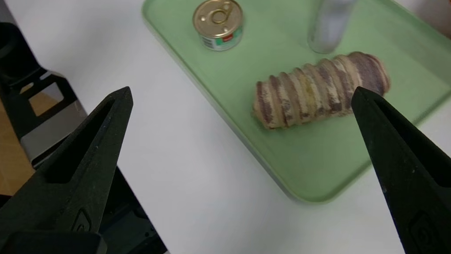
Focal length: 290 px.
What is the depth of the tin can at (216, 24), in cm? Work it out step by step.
Real size ≈ 6.4 cm
Endpoints: (193, 24), (242, 24)
Size in pixels = 242 - 193 = 49 px
Distance = focal length · real size / size in pixels = 290 · 6.4 / 49 = 37.9 cm
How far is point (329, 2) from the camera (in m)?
0.288
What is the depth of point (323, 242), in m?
0.294
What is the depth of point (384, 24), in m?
0.373
